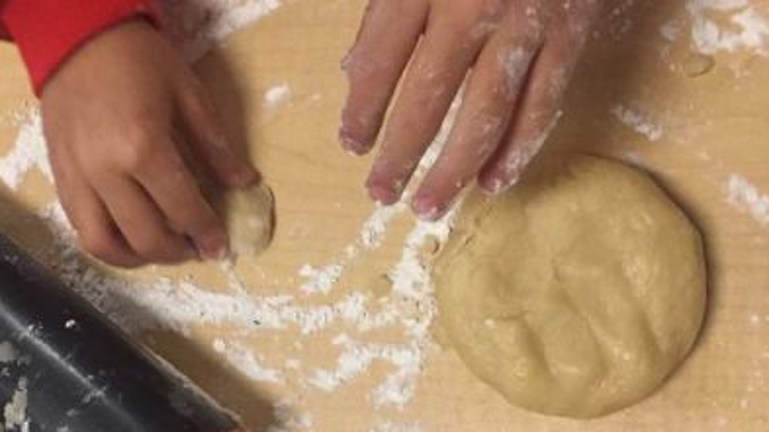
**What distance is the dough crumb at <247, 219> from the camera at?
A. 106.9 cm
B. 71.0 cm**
B

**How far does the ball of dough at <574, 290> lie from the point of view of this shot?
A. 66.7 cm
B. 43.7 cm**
A

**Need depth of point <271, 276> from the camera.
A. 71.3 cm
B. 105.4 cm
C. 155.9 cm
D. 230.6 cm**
A

